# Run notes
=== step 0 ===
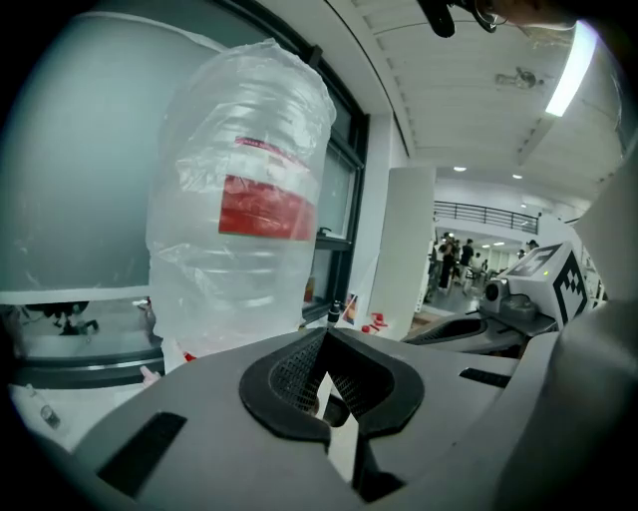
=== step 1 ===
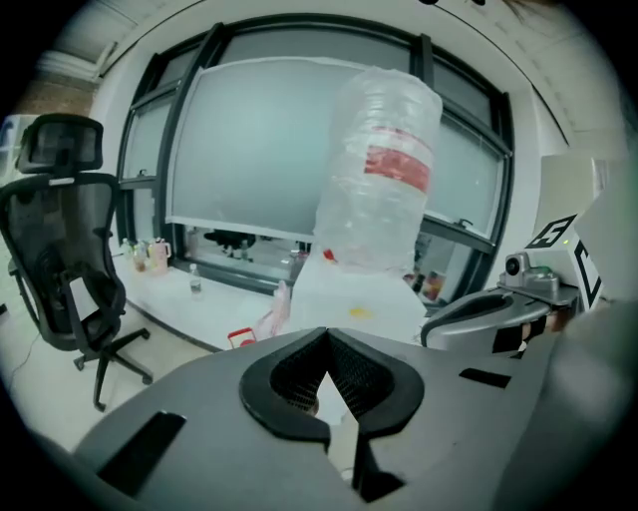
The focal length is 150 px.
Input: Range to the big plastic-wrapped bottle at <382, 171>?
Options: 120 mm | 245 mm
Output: 245 mm
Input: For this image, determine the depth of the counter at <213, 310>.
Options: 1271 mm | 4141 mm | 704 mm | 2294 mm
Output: 704 mm
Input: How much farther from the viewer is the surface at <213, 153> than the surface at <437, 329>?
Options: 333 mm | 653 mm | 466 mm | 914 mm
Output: 653 mm
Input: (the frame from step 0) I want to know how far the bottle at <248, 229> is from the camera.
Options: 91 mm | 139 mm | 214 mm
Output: 139 mm
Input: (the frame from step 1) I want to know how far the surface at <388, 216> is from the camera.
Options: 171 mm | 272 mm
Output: 272 mm
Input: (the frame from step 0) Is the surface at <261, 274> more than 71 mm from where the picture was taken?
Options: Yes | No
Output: Yes
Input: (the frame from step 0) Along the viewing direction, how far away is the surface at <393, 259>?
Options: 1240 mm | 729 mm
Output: 1240 mm
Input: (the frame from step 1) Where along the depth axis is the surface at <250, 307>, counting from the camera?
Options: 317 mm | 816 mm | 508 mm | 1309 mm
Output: 816 mm
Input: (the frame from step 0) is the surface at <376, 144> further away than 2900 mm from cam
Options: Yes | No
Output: No
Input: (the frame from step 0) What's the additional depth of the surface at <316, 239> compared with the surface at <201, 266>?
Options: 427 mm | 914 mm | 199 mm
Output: 914 mm
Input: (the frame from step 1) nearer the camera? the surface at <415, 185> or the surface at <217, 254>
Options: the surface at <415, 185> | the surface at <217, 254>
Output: the surface at <415, 185>
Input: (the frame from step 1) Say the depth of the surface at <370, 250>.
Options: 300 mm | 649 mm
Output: 300 mm
